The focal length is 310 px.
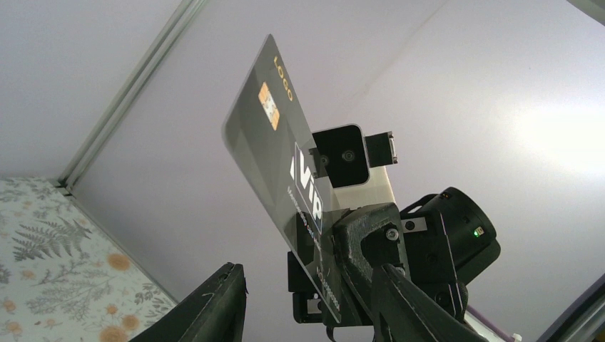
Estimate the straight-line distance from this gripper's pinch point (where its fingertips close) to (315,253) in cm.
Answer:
0.9

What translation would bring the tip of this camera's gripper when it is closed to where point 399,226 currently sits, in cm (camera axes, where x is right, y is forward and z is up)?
(5.3, 8.2, 0.2)

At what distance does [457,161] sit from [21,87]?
0.804 metres

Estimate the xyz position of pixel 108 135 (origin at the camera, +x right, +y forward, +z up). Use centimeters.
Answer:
(-46.4, 72.8, 8.3)

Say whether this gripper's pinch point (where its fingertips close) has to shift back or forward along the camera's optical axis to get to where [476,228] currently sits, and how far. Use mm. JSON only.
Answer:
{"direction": "forward", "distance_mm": 149}

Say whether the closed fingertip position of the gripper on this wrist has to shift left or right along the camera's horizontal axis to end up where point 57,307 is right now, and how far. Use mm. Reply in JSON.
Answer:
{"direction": "left", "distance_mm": 374}

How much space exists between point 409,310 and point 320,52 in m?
0.650

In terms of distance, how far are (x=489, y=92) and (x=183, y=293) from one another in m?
0.773

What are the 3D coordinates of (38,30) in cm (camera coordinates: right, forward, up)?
(-42.2, 48.5, 22.2)

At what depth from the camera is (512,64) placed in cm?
59.2

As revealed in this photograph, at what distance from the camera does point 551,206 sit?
0.583 meters

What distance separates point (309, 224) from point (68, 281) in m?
0.592

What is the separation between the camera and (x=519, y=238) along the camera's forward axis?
59.3cm

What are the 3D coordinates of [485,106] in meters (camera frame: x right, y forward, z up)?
(0.356, 0.601, 0.125)

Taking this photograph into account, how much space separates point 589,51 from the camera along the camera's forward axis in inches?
22.43

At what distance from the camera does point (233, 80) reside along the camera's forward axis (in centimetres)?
68.5

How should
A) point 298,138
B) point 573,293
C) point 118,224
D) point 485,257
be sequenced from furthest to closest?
point 118,224 → point 573,293 → point 485,257 → point 298,138

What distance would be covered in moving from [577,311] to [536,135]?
336mm

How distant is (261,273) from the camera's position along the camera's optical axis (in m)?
0.678

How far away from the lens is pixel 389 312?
81 millimetres

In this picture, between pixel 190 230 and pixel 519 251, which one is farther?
pixel 190 230

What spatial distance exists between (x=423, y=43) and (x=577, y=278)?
1.771 ft

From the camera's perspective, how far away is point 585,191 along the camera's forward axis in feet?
1.879

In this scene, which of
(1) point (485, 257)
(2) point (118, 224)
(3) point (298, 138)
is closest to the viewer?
(3) point (298, 138)

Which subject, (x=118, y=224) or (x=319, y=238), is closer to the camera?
(x=319, y=238)

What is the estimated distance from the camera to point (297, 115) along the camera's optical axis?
0.343ft
